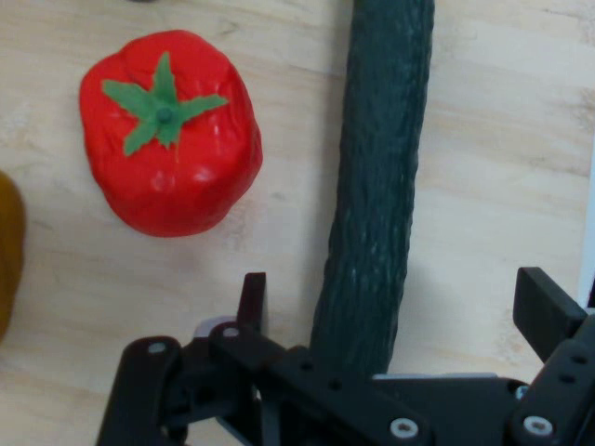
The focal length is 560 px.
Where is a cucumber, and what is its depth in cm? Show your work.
Location: (354, 330)
Edges: (338, 180), (413, 190)
Size in pixels = √((413 − 338)² + (190 − 180)²) = 76 px
Real size ≈ 3.3 cm
Depth = focal length × real size / size in pixels = 560 × 3.3 / 76 = 24.3 cm
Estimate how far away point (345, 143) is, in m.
0.248
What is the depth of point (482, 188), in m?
0.281
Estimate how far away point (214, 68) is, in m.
0.213
